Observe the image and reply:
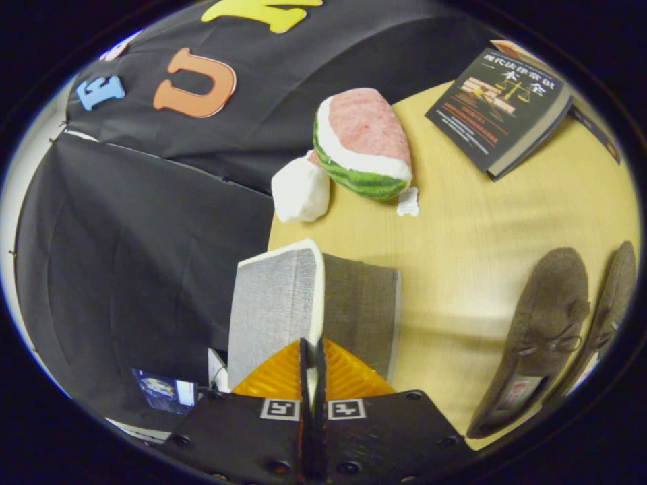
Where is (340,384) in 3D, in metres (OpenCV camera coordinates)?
(0.008, 0.078, 0.082)

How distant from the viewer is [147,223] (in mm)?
741

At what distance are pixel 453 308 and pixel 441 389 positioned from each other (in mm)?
132

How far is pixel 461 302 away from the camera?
221 mm

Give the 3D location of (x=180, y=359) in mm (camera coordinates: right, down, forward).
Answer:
(-710, 661, 739)

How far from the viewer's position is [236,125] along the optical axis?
628 millimetres

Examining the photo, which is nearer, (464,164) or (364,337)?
(364,337)

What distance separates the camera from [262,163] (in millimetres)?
836

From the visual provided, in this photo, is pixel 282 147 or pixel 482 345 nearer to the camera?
pixel 482 345

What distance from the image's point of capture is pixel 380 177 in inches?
10.82

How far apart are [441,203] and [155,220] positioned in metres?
1.06

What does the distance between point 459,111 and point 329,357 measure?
15.14 inches

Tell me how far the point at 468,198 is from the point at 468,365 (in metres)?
0.26

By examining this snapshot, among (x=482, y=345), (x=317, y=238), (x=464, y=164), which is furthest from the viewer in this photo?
(x=317, y=238)

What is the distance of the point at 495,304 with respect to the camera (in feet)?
0.60

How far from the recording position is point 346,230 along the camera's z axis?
1.432 feet

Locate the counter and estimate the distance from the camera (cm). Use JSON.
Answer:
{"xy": [470, 242], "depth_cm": 23.6}

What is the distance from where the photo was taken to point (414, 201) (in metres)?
0.33

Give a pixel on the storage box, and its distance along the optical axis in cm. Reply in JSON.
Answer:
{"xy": [363, 316], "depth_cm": 21.5}
